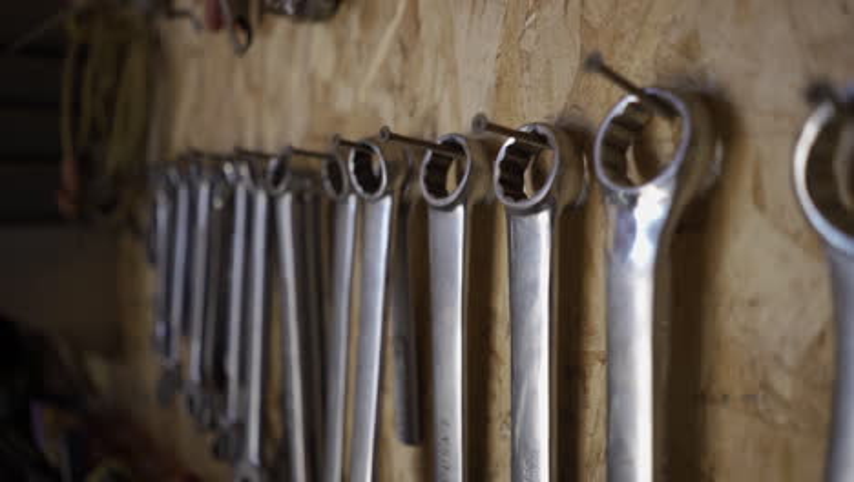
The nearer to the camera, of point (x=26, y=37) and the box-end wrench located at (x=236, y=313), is the box-end wrench located at (x=236, y=313).
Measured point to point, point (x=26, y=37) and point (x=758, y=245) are twenty-four inches apart.
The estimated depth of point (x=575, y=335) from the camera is sixteen inches.
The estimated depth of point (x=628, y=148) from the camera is fifteen inches.
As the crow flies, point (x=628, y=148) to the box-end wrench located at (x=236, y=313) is twelve inches.
